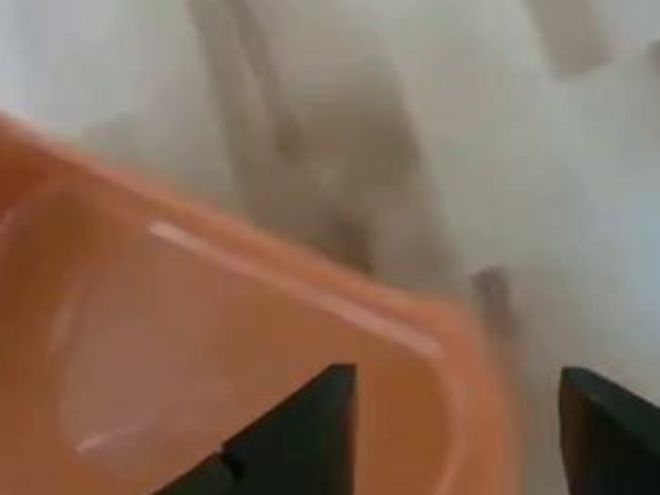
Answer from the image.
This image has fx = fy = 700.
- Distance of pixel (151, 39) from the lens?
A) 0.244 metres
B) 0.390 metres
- A
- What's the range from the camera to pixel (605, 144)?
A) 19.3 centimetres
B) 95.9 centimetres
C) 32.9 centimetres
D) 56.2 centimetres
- A
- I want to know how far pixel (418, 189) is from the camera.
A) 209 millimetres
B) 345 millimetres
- A
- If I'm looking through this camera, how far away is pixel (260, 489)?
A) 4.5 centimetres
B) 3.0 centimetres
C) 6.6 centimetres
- C
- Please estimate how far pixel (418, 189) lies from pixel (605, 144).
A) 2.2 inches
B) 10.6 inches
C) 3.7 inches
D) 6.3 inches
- A
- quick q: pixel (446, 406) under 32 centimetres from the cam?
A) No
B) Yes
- B
